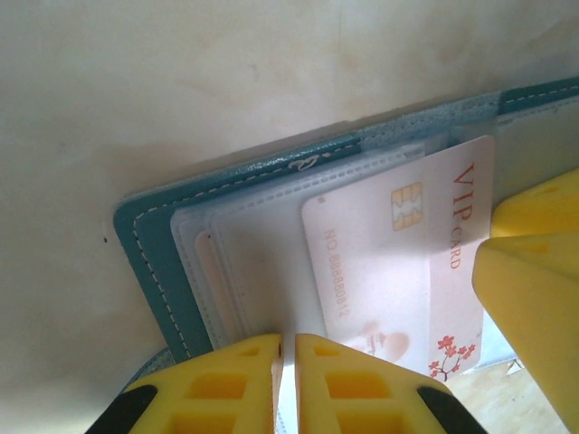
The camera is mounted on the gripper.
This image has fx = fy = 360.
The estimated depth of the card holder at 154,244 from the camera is 3 in.
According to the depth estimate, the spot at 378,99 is 3 in from the camera.
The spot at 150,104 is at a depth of 3 in.
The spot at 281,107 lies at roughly 3 in from the camera.
